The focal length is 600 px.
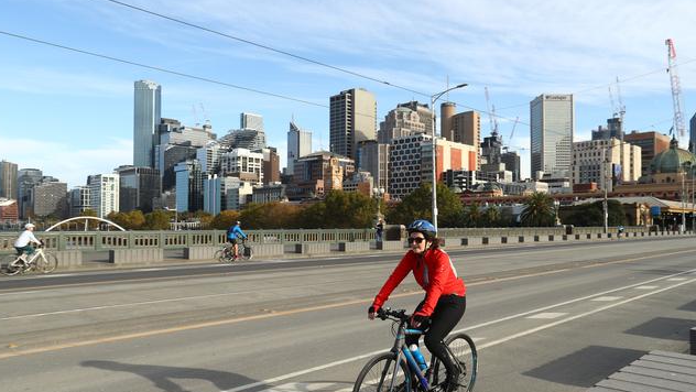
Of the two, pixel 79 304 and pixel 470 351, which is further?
pixel 79 304

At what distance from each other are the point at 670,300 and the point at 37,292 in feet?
49.5

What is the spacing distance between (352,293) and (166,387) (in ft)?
27.3

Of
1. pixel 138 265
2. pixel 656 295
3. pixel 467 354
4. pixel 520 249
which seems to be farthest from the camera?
pixel 520 249

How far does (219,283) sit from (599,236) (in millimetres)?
68911

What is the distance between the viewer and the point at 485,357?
8020 millimetres

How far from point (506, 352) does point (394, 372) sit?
3.73 meters

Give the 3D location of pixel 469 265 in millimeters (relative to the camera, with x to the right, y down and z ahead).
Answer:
(4942, 2843, 24459)

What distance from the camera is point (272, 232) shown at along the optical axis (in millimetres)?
34008

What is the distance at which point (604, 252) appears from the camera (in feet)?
117

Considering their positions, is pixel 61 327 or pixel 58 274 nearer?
pixel 61 327

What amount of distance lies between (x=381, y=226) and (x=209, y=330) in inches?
1242

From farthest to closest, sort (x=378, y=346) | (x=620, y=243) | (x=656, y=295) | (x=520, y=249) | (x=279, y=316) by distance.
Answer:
(x=620, y=243), (x=520, y=249), (x=656, y=295), (x=279, y=316), (x=378, y=346)

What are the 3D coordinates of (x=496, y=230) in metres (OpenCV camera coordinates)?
(13.68, 3.21, 55.63)

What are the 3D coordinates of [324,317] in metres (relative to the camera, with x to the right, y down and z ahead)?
(-0.44, 2.24, 11.10)

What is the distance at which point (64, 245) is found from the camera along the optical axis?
2493 centimetres

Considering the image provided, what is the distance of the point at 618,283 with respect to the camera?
17.8 meters

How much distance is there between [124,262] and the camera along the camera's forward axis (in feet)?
81.2

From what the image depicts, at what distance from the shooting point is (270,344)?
8611mm

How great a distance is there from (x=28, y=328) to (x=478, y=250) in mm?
33172

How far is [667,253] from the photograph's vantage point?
113ft

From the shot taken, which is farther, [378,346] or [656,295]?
[656,295]

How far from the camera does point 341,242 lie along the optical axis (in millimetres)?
35938
